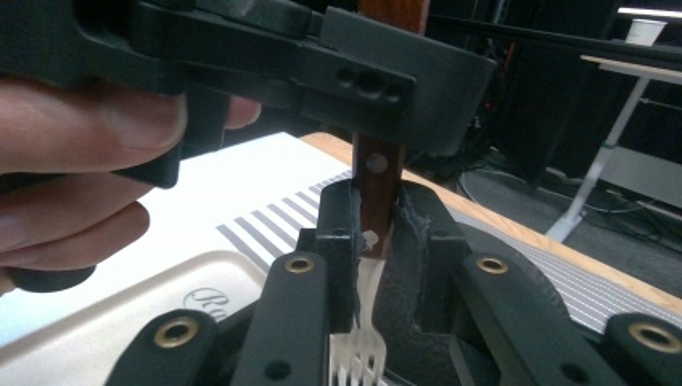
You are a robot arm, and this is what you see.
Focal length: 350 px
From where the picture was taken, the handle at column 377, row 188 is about 11.4 centimeters away.
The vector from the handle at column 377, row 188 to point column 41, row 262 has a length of 9.6 centimeters.
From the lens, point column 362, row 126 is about 6.8 centimeters away.
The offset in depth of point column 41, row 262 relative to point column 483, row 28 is -105.0 centimeters.
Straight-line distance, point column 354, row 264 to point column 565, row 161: 212.6 centimeters.
